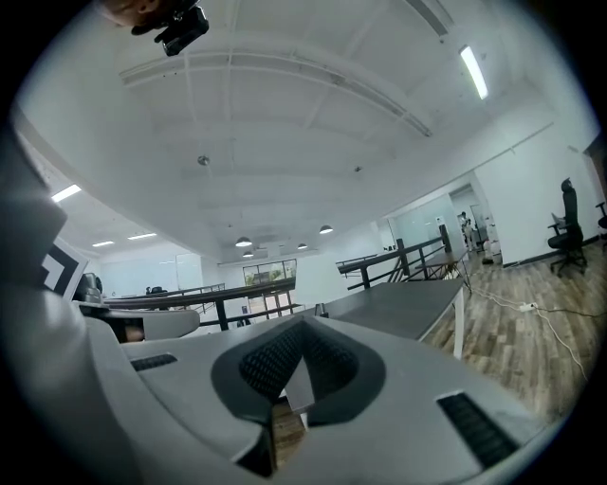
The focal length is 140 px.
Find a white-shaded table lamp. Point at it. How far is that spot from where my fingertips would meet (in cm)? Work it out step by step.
Where the fingertips would meet: pixel (293, 309), depth ≈ 10.7 cm
White-shaded table lamp: pixel (321, 283), depth ≈ 50.3 cm
Forward = object depth - fingertip depth = 50.3 - 10.7 = 39.6 cm
Right of the fingertips ≈ 7.4 cm
Down from the fingertips ≈ 9.7 cm
Distance = √(forward² + right² + down²) = √(39.6² + 7.4² + 9.7²) = 41.4 cm
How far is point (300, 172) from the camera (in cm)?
369.6
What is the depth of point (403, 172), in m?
3.29
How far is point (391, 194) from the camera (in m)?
3.79
